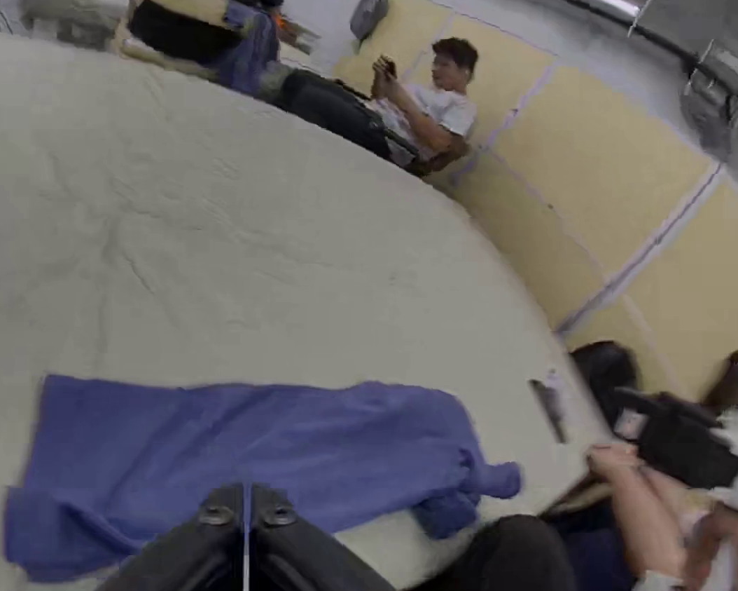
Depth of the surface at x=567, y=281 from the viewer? The depth is 1.60 m.
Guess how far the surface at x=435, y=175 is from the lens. About 2.23 m from the camera.
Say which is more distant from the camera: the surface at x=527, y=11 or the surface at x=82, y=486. My answer is the surface at x=527, y=11.
